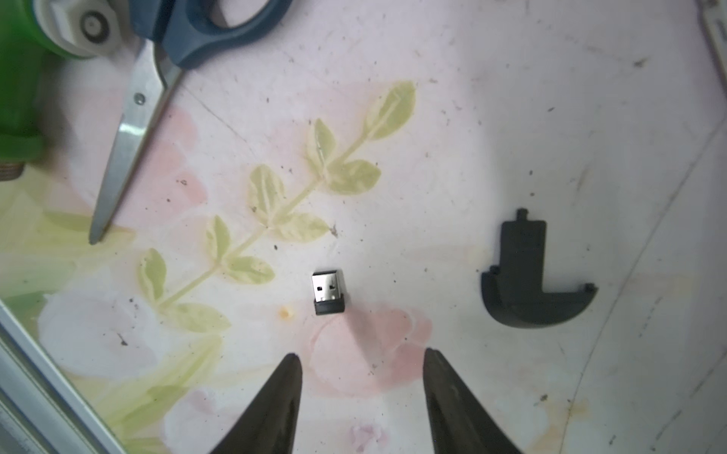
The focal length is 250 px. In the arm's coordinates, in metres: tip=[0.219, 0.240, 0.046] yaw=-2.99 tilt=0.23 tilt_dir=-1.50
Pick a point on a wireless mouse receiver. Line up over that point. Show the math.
Wireless mouse receiver: pixel (328, 291)
Going straight down, the gripper lands at: (360, 310)
Offset right in the image ~ -0.015 m
Offset up in the image ~ 0.012 m
Image right, in the arm's axes = (cos(yaw), sin(yaw)) = (cos(-2.99), sin(-2.99)) = (-0.989, -0.151)
Image up, in the arm's axes = (-sin(yaw), cos(yaw)) = (0.151, -0.989)
Move = offset right * image right + offset up * image up = -0.015 * (-0.989, -0.151) + 0.012 * (0.151, -0.989) = (0.017, -0.010) m
Goal = tip + move = (0.219, 0.240) + (0.017, -0.010) = (0.236, 0.230) m
Length of the move = sqrt(0.017**2 + (-0.010)**2) = 0.01972 m
Lined up to begin with (within 0.02 m)? 0.01972 < 0.02, so yes
